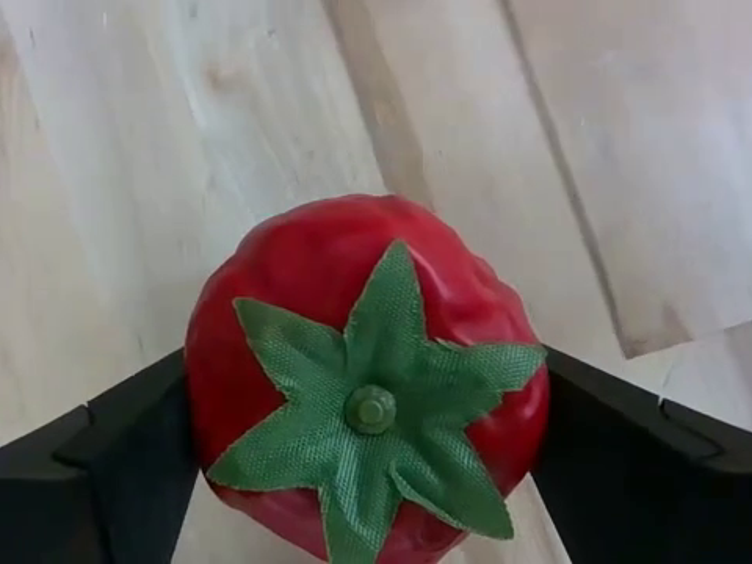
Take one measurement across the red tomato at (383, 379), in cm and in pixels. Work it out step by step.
True span ≈ 5.6 cm
Endpoints: (188, 379), (547, 379)
Span in the image = 547 - 188 = 359 px
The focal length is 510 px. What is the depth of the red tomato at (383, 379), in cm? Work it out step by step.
Distance from the camera = focal length * true span / span in the image = 510 * 5.6 / 359 = 8.0 cm
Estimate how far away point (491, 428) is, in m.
0.07
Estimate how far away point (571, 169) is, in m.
0.13
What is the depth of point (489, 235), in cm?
13.4
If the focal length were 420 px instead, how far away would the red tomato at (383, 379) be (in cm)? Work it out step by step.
Distance from the camera = focal length * true span / span in the image = 420 * 5.6 / 359 = 6.6 cm
